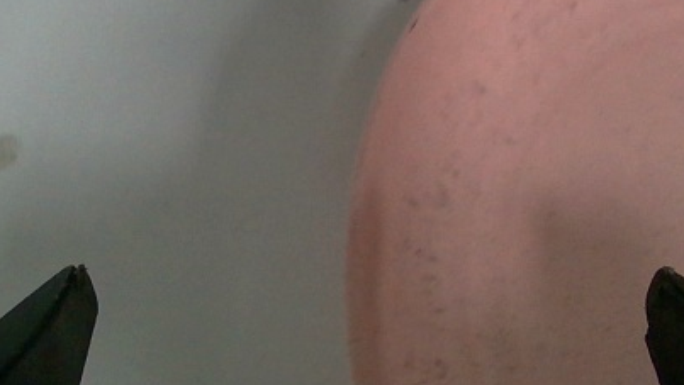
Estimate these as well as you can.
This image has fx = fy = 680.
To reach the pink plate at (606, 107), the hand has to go right.
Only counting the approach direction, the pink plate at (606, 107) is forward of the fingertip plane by 7.3 centimetres.
